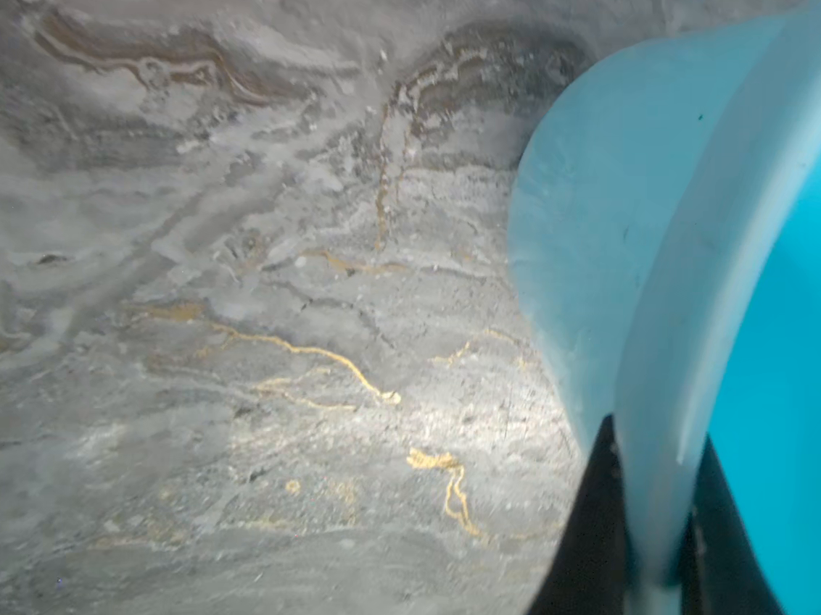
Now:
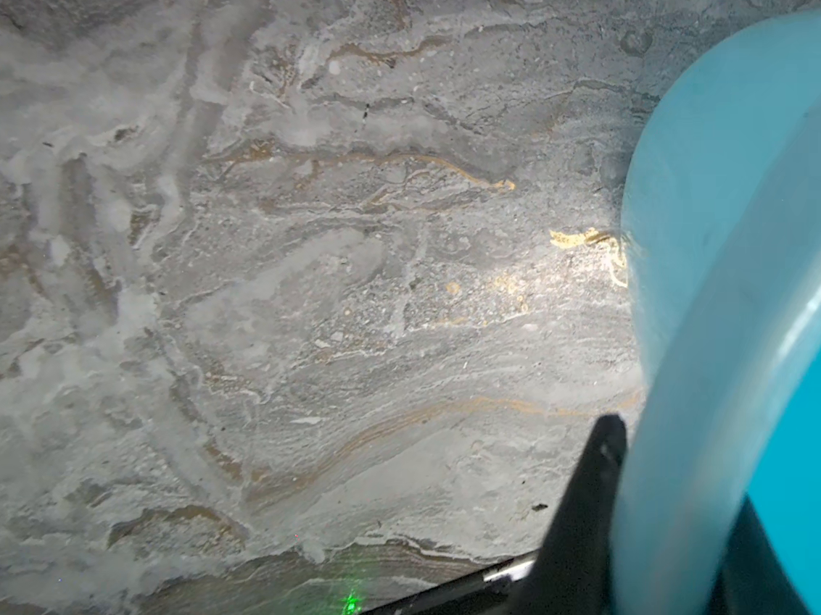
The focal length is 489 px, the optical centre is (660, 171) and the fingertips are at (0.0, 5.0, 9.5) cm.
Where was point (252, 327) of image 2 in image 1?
[39, 491]
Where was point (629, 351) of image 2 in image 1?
[428, 585]
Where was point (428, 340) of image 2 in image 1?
[235, 541]
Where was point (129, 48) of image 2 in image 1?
[121, 192]
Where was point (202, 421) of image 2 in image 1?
out of view
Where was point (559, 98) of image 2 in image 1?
[470, 336]
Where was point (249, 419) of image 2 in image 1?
out of view
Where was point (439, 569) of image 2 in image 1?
out of view
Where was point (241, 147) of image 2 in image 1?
[167, 303]
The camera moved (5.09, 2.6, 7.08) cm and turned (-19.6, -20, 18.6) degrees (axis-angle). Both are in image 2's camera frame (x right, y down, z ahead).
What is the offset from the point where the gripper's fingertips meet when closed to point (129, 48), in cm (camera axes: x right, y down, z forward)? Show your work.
Match in image 1: (121, 192)
Lens distortion: small
With the camera's turn undone = (121, 192) rotated by (19.6, 20, -18.6) degrees = (404, 147)
Parallax in x = 404 − 129 = 275 px
Pixels from centre = 404 − 660 = -256 px
Depth = (focal length × move right − pixels from centre × move ahead) / parallax = (489 × 5.09 − (-256) × 7.08) / 275 = (2489.01 − (-1812.48)) / 275 = 4301.49 / 275 = 15.6 cm
Right of the camera ≈ -17.0 cm
Down from the camera ≈ -3.7 cm
From the fingertips = (right, down, depth) − fingertips = (-17.0, -3.7, 15.6) − (0.0, 5.0, 9.5) = (-17.0, -8.7, 6.1) cm
Between the fingers? no
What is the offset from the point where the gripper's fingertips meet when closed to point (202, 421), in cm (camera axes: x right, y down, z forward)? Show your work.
Match in image 1: out of view, so can't triangulate
Depth ≈ 20.2 cm
Right of the camera ≈ -19.0 cm
Down from the camera ≈ 9.7 cm
From the fingertips = (right, down, depth) − fingertips = (-19.0, 9.7, 20.2) − (0.0, 5.0, 9.5) = (-19.0, 4.7, 10.7) cm
Between the fingers? no
